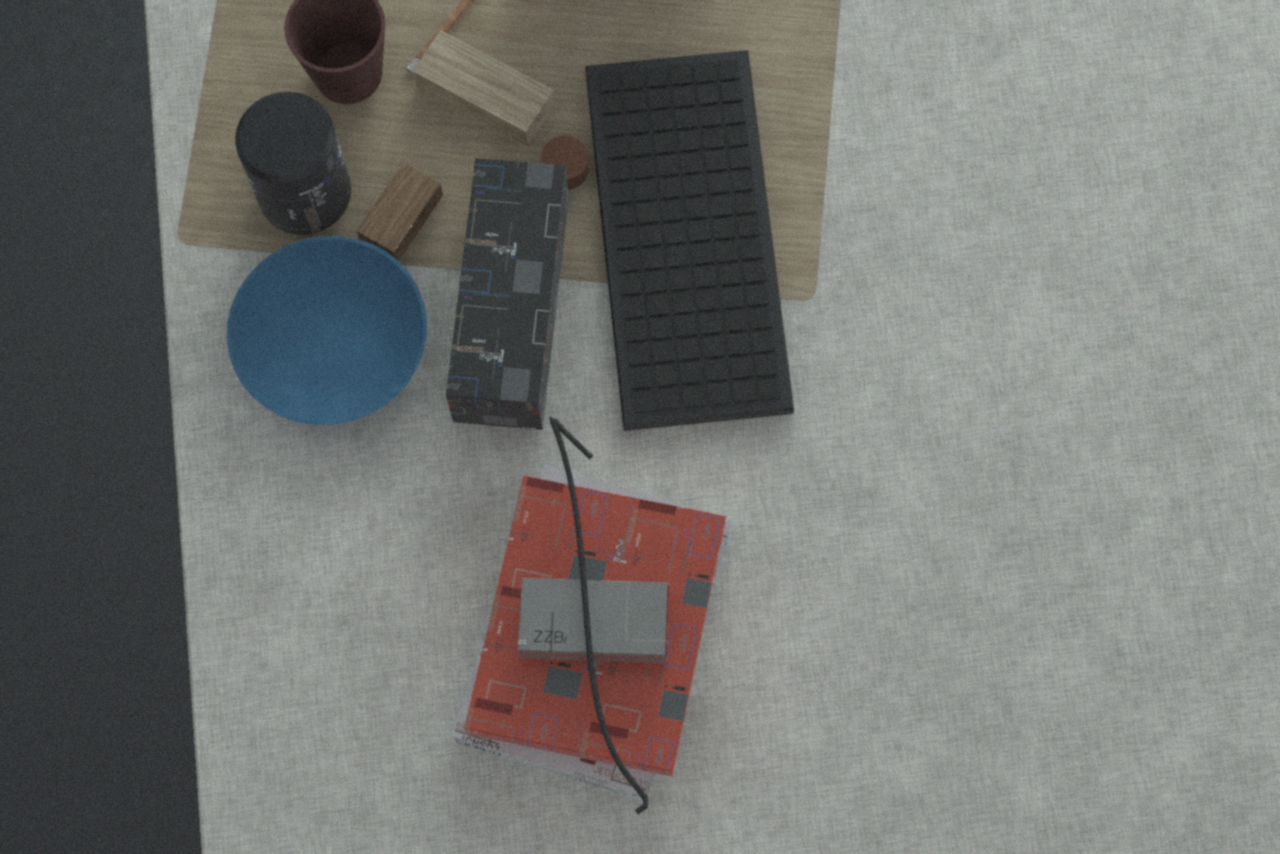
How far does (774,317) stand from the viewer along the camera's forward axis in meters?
1.855

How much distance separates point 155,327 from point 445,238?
3.028 ft

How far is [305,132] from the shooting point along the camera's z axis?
1.800 metres

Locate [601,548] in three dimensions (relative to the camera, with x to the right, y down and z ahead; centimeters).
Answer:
(-2.8, 8.8, 177.0)

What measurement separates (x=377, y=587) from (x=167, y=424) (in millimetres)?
949

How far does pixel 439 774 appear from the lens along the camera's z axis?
5.800 feet

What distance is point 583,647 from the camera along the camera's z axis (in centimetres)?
172.0

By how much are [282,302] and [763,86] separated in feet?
1.363

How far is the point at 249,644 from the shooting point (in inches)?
70.80

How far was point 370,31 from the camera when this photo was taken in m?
1.908

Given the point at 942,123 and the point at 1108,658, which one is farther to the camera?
the point at 942,123

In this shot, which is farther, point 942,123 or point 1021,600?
point 942,123

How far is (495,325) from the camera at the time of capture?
180.0 cm

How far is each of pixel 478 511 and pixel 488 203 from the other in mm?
232

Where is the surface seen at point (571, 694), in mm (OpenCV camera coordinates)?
(-49, 191, 1738)

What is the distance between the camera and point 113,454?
8.803 ft

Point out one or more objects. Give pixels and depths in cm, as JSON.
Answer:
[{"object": "box", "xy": [613, 620], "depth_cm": 172.5}, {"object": "cup", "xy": [338, 45], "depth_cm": 193.8}]
